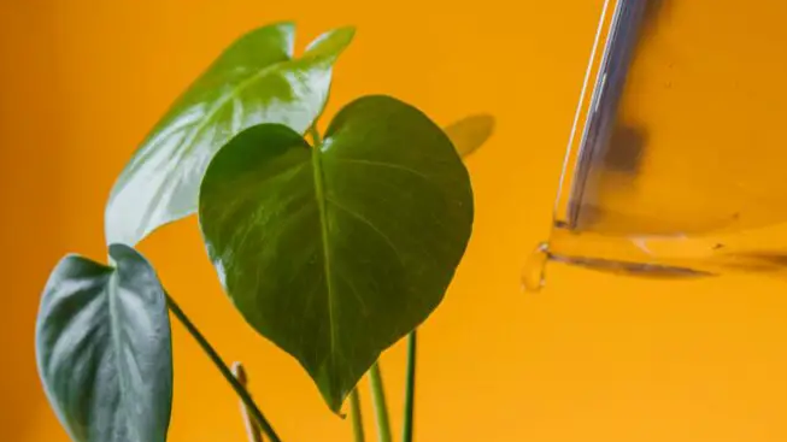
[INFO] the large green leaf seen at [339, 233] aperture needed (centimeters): 9.4
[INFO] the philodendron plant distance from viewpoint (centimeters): 101.1
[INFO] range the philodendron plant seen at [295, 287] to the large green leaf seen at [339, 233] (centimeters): 2.6
